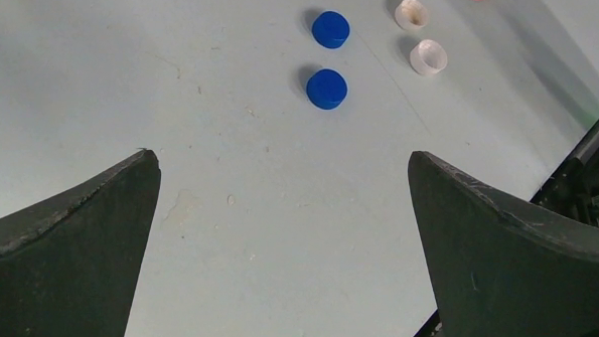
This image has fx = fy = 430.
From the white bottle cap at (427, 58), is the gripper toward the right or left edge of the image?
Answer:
left
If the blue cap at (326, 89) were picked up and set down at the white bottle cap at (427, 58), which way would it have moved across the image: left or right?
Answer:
right
